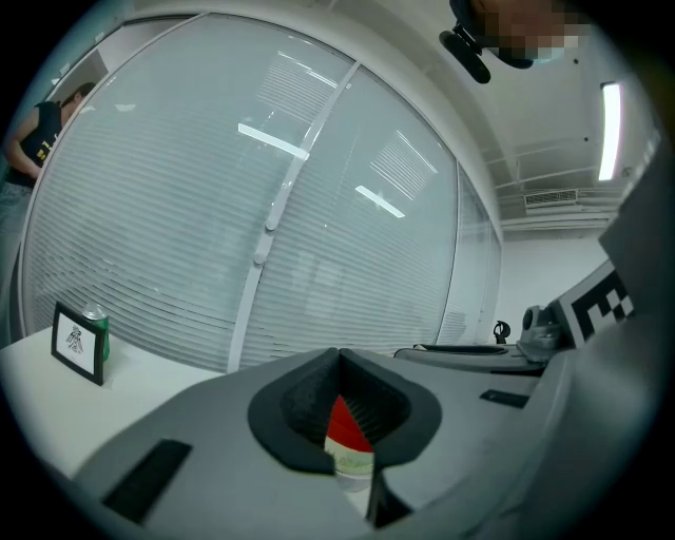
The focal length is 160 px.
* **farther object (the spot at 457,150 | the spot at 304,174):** spot at 457,150
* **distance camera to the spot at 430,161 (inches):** 31
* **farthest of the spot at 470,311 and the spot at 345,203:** spot at 470,311
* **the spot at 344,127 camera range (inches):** 20
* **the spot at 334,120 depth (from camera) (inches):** 19
